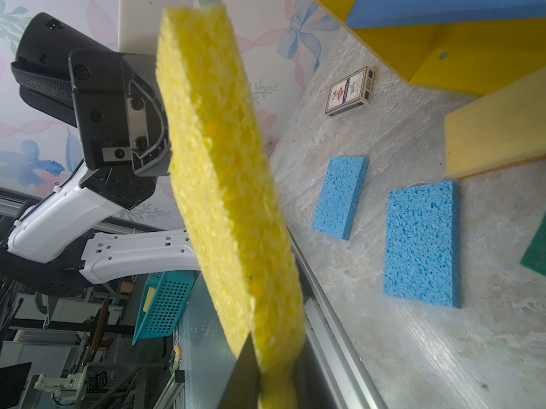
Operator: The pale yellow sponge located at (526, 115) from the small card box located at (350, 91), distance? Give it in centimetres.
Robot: ~27.1 cm
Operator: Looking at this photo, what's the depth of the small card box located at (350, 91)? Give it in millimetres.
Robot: ~458 mm
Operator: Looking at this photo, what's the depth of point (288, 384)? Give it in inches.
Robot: ~2.9 in
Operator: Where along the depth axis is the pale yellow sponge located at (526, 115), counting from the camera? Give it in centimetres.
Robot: ~22.7 cm
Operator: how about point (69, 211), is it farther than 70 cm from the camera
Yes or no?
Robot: no
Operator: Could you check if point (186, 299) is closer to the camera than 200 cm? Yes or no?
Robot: yes
